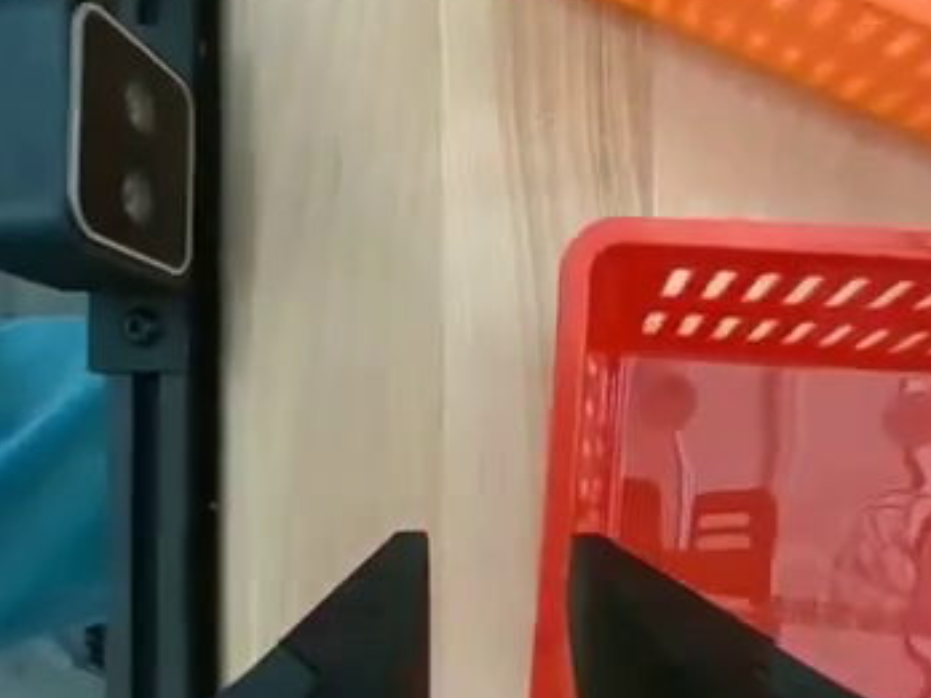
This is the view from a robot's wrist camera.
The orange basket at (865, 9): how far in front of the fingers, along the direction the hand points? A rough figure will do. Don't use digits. fifty-nine millimetres
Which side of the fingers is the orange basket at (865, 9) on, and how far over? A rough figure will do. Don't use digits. right by sixty-one millimetres
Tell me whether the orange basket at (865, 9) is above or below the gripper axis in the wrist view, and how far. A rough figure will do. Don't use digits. up by seventy millimetres
